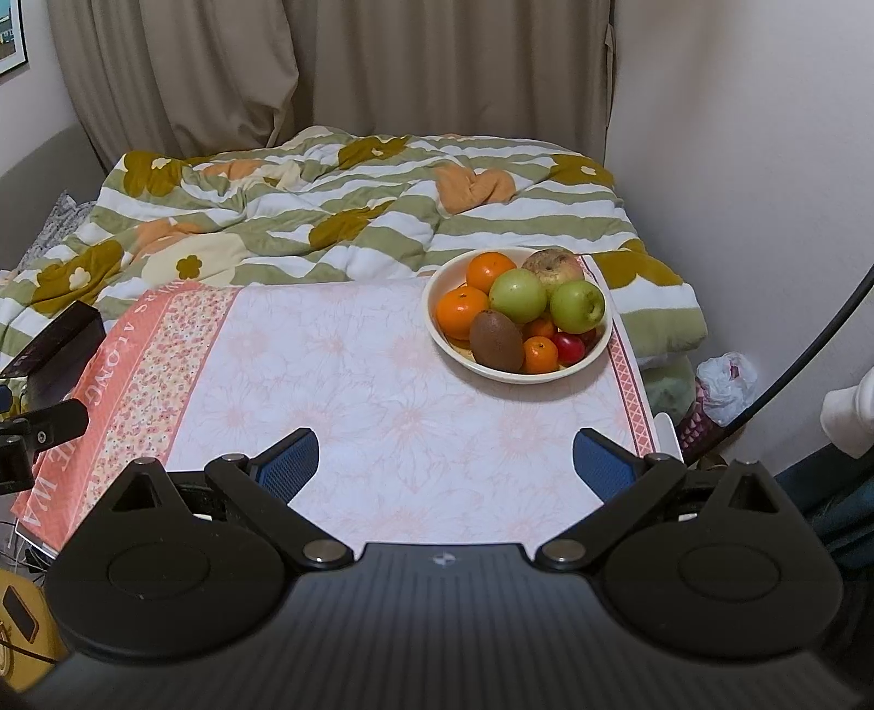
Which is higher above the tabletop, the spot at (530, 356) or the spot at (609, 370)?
It's the spot at (530, 356).
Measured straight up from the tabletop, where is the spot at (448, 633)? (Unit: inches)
It's 10.3in up.
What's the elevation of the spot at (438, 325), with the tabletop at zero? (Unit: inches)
It's 1.0in up.
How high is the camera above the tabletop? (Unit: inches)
The camera is at 12.5in.
